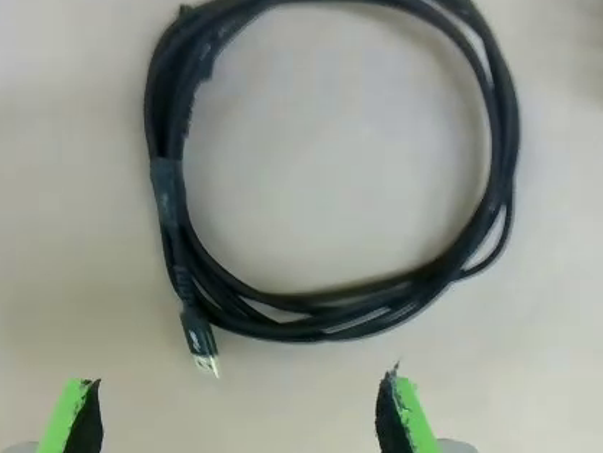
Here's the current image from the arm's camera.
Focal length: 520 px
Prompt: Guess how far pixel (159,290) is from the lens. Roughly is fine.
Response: Roughly 236 millimeters

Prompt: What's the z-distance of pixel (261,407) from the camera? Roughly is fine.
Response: Roughly 257 millimeters

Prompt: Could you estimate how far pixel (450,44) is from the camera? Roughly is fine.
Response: Roughly 221 millimeters

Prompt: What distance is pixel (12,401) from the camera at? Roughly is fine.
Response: Roughly 243 millimeters

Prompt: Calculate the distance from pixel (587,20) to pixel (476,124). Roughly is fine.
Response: Roughly 87 millimeters

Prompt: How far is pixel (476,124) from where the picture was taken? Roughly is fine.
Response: Roughly 232 millimeters

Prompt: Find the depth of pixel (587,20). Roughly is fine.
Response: Roughly 224 millimeters

